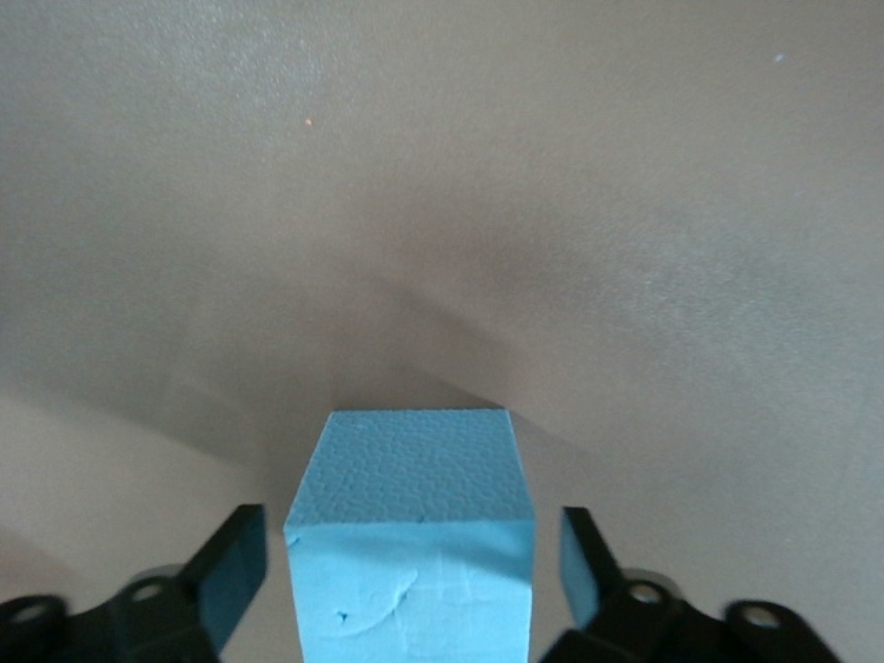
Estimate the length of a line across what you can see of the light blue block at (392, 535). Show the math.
True size ≈ 5.9 cm
Endpoints: (286, 535), (533, 535)
Size in pixels = 533 − 286 = 247 px
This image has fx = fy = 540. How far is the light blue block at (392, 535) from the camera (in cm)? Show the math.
Depth = focal length × true size ÷ size in pixels = 540 × 5.9 ÷ 247 = 12.9 cm
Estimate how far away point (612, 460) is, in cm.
18.7
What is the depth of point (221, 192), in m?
0.158
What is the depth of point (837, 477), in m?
0.190
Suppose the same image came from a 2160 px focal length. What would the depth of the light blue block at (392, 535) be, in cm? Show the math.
Depth = focal length × true size ÷ size in pixels = 2160 × 5.9 ÷ 247 = 51.6 cm
